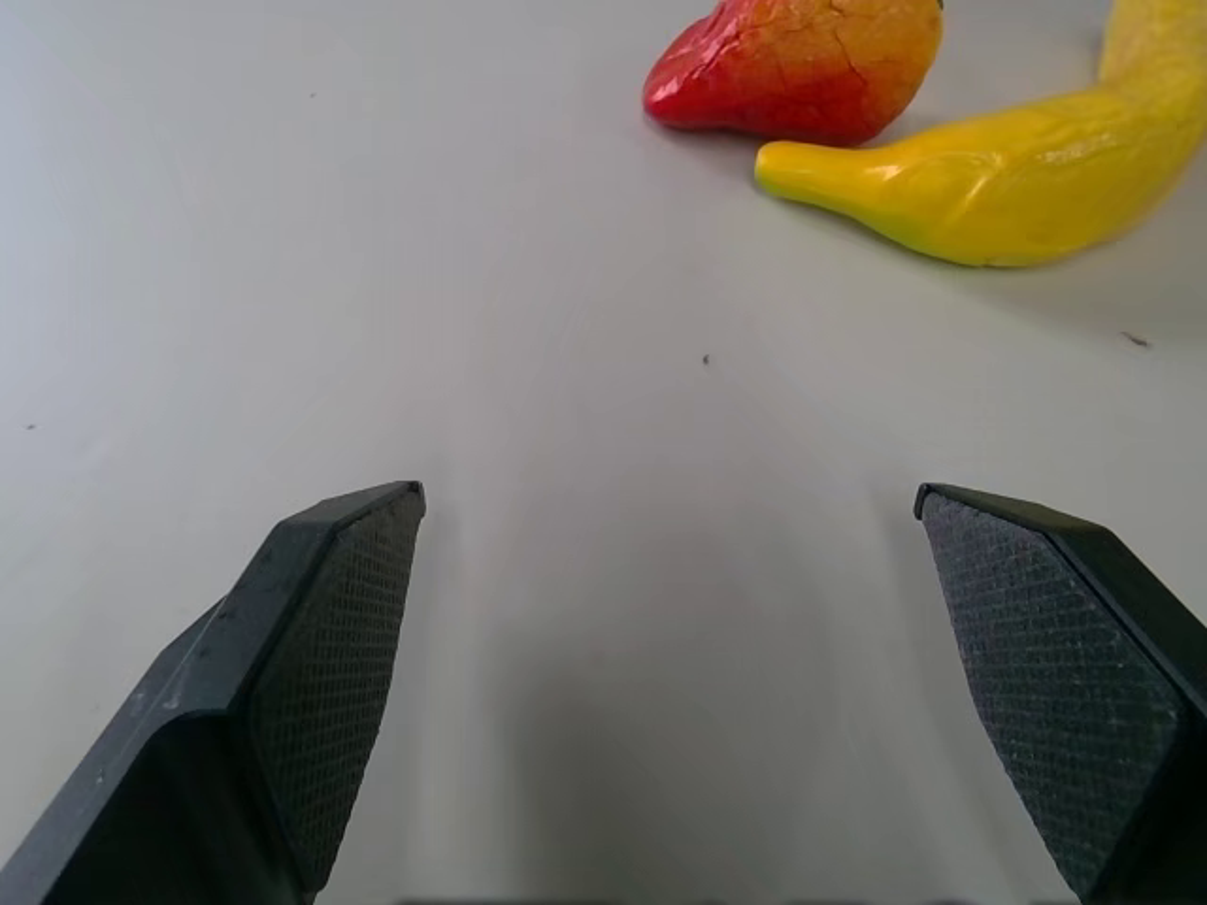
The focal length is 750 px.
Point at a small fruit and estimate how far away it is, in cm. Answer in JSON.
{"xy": [804, 66], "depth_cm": 16.5}
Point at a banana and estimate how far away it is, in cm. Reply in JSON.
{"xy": [1000, 172], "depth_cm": 15.0}
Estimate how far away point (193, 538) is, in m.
0.115
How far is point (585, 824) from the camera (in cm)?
9.2
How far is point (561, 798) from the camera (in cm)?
9.4
